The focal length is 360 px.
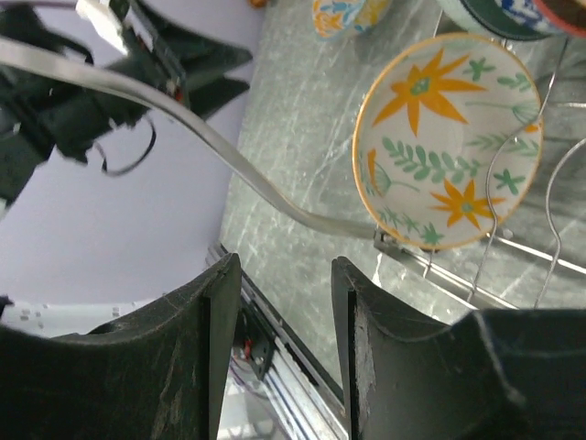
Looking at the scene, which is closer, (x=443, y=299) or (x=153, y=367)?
(x=153, y=367)

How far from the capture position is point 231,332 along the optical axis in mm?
134

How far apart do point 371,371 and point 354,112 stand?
0.400 meters

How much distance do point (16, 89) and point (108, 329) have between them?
1.153ft

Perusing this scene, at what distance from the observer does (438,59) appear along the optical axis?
203mm

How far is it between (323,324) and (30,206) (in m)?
0.599

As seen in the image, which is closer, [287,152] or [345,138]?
[345,138]

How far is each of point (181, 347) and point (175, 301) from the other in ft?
0.063

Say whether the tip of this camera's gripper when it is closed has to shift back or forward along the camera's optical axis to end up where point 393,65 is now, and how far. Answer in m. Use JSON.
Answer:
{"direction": "forward", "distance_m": 0.035}

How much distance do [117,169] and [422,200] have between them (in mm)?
658

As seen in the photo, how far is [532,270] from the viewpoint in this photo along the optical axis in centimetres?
24.7

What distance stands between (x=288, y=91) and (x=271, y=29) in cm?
18.3

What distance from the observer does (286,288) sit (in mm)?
536

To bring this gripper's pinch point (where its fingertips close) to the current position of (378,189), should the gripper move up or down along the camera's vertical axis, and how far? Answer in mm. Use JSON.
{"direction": "up", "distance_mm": 35}

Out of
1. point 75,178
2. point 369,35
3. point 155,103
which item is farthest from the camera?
point 75,178

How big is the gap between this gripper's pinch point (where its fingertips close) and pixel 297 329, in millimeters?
375

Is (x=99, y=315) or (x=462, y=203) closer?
(x=462, y=203)

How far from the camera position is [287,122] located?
592mm

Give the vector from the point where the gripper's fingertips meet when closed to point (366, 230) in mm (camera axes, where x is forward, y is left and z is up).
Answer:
(118, -53, 7)

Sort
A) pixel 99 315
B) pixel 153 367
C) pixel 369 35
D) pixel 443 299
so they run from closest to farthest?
pixel 153 367 → pixel 443 299 → pixel 369 35 → pixel 99 315

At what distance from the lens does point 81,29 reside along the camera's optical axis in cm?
62.8

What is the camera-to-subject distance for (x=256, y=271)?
63.0 centimetres

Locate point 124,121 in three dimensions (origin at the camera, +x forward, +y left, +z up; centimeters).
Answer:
(36.3, 17.9, 9.7)

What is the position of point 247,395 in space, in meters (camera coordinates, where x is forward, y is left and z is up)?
(0.611, 0.089, -0.303)

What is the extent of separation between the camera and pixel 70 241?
0.717 meters

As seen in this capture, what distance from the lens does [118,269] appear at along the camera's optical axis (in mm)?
778

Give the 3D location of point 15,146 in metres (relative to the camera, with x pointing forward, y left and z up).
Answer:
(0.320, 0.256, 0.064)
